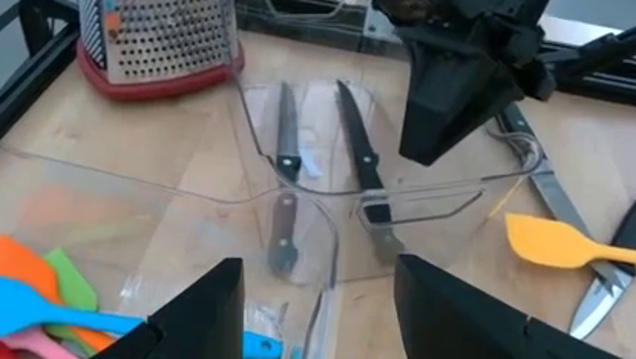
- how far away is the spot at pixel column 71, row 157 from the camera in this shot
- 38.9 cm
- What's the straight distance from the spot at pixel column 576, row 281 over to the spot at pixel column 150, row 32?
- 39.0 cm
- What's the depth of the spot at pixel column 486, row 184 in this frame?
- 29.2 cm
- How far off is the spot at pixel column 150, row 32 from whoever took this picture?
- 41.3 cm
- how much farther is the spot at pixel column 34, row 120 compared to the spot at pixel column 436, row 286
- 32.1 cm
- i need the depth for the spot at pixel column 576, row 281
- 38.3 cm
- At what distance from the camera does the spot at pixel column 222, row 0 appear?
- 43.1 cm
